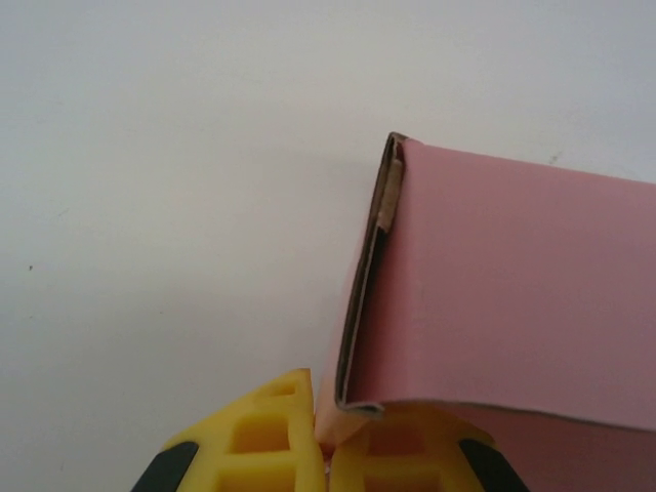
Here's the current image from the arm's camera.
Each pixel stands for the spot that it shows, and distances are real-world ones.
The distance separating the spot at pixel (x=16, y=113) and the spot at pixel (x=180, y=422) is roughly 202 mm.
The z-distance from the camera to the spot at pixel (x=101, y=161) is 206 mm.
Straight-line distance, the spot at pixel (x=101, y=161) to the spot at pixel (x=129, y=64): 79 mm.
